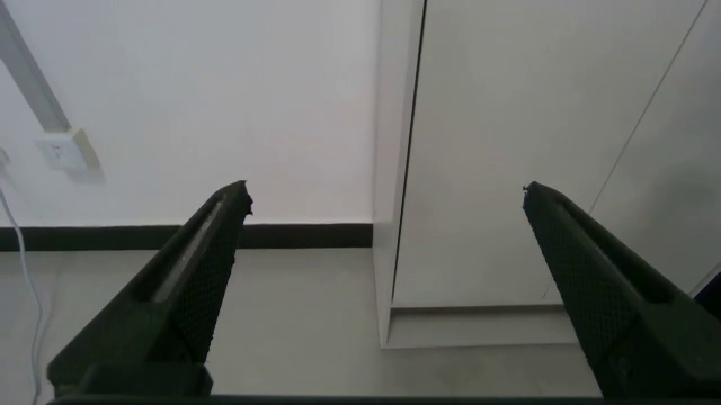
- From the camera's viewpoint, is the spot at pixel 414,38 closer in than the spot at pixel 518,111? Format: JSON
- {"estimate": true}
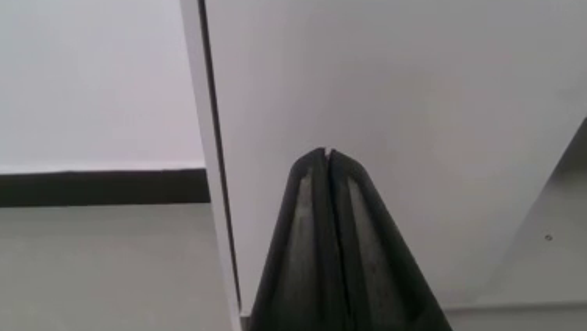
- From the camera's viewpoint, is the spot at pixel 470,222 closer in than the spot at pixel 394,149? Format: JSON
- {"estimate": false}
